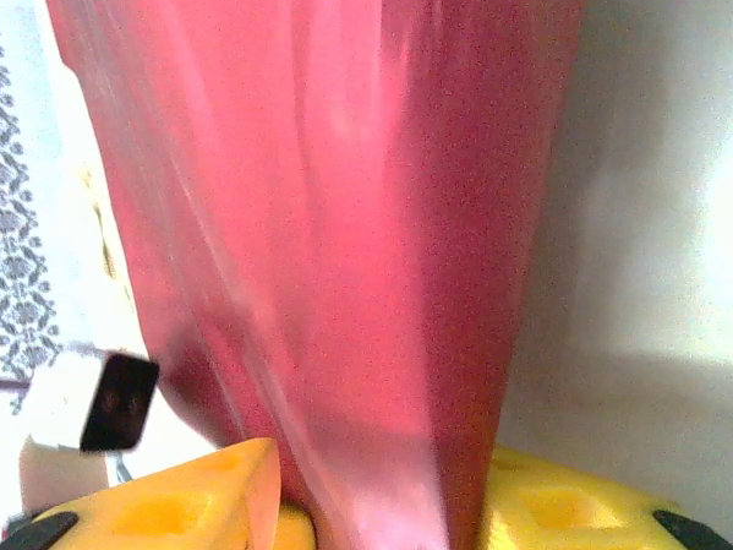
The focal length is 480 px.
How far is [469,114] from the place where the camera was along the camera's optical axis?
69 mm

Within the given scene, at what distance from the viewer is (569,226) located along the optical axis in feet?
0.28

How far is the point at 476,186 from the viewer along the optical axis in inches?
2.81

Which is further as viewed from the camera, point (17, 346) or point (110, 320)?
point (17, 346)

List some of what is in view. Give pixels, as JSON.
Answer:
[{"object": "paper", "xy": [362, 226]}]

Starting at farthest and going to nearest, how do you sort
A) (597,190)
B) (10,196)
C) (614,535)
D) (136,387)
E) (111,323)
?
(10,196) > (111,323) > (136,387) > (597,190) > (614,535)

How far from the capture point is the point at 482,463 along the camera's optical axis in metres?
0.07

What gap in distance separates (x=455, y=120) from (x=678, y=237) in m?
0.04

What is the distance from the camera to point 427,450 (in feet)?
0.26

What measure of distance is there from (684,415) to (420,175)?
5.5 centimetres

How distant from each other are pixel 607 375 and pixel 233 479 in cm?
6.4

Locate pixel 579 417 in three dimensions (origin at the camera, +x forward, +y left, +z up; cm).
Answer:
(8.8, -3.9, -2.6)

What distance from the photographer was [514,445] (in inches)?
4.00

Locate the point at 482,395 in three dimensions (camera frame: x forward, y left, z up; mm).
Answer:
(77, -19, -19)

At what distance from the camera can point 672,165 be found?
70mm

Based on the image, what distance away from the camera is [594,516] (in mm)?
68

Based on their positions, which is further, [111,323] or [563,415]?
[111,323]

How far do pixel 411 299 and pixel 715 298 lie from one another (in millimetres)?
43
